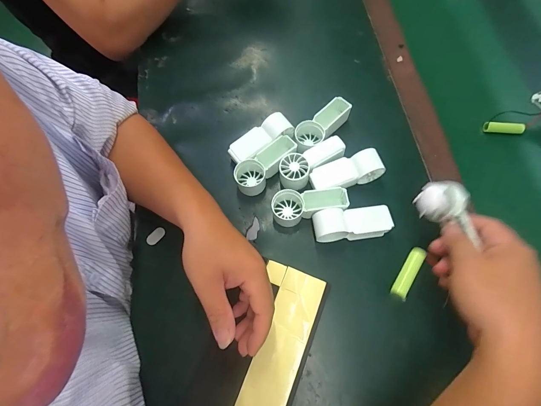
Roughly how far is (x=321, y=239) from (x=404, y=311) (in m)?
0.129

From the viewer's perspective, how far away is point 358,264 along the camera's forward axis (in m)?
0.390

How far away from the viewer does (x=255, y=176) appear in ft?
1.393

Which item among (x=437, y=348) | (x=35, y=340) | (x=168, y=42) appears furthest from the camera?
(x=168, y=42)

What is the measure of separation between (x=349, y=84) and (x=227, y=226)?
12.69 inches

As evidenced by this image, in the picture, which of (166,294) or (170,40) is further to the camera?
(170,40)

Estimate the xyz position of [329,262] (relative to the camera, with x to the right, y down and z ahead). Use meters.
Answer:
(0.076, 0.077, 0.396)

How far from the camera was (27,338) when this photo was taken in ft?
0.224

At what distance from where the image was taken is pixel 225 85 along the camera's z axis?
0.505 metres

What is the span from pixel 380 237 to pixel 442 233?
81 mm

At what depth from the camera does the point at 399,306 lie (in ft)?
1.214

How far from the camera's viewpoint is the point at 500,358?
23.1 cm

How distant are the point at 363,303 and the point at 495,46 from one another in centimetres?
60.5

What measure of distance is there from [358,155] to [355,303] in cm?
18.9

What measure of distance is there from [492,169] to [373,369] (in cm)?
33.9

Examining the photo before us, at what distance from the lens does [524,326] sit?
223 mm

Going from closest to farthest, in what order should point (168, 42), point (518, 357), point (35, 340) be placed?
point (35, 340) → point (518, 357) → point (168, 42)

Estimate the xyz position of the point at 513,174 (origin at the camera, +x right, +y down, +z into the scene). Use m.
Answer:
(0.357, -0.042, 0.450)

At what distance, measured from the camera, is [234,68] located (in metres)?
0.527

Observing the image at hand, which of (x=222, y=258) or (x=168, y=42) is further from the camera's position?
(x=168, y=42)

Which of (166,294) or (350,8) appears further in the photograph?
(350,8)

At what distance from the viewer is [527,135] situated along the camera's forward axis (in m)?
0.445

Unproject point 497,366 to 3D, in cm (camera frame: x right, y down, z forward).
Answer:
(17.2, 12.4, 23.2)
